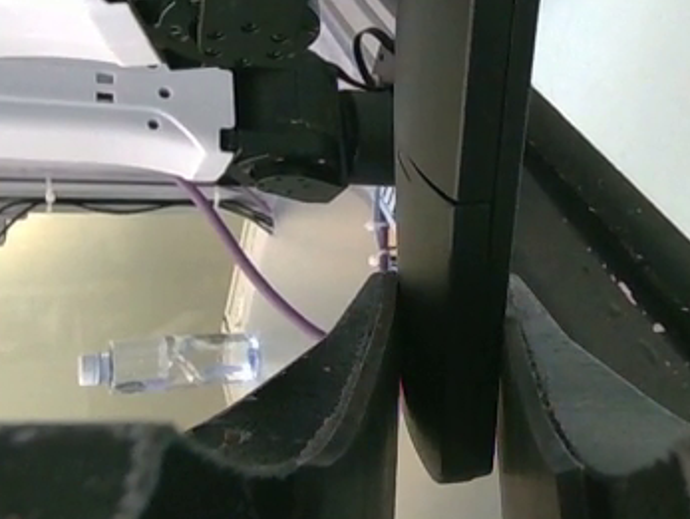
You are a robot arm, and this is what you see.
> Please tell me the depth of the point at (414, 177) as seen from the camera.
114 mm
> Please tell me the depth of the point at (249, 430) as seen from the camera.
80 mm
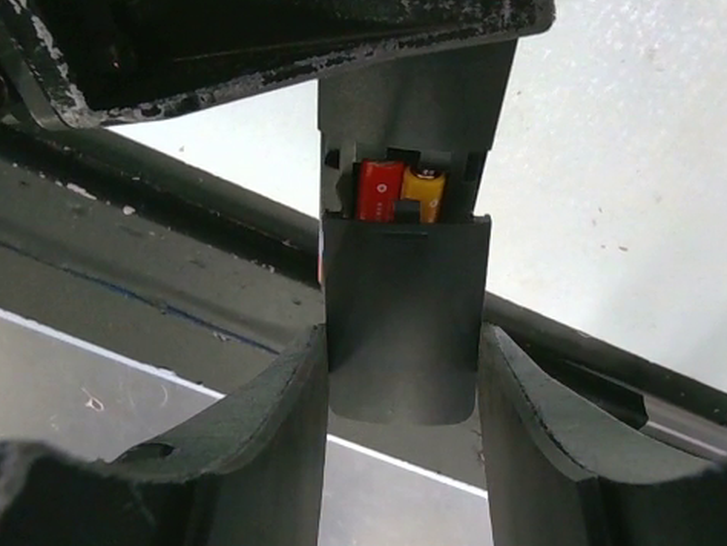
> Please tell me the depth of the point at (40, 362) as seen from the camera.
420 mm
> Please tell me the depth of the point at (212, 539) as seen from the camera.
57 mm
